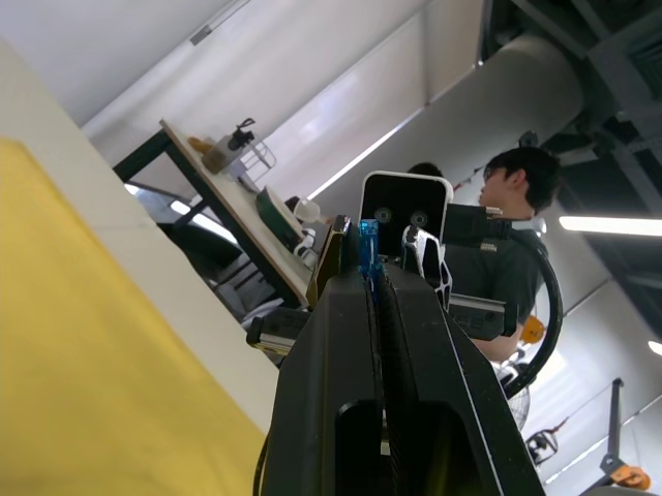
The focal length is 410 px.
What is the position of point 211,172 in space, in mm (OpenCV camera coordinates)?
(-395, -256, 1331)

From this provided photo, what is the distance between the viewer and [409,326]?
0.229ft

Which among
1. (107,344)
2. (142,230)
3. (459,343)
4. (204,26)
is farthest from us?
(204,26)

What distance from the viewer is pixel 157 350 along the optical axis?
41.2cm

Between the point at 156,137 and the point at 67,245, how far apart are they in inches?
35.71

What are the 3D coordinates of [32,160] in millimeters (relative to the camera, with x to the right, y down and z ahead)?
(-334, -101, 448)

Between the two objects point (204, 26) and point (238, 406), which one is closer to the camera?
point (238, 406)

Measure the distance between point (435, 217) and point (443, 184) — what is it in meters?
0.017

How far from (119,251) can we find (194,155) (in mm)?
823

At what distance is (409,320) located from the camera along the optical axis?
0.071 metres

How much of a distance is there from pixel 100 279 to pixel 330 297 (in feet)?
1.356

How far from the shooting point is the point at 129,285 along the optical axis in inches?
17.71

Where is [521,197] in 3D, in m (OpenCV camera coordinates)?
(0.580, -0.160, 1.236)

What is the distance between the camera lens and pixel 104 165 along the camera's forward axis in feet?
2.229

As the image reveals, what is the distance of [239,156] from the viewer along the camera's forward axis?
134.8 centimetres

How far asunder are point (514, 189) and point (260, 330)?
4.089ft

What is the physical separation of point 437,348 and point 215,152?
4.458 feet

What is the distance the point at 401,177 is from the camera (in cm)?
20.6

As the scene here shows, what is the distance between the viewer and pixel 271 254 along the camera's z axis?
126.7cm

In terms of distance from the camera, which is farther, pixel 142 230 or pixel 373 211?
pixel 142 230

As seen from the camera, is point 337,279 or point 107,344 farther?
point 107,344

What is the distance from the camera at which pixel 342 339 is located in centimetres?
6.6

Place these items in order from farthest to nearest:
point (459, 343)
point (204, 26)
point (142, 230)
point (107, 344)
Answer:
point (204, 26)
point (142, 230)
point (107, 344)
point (459, 343)
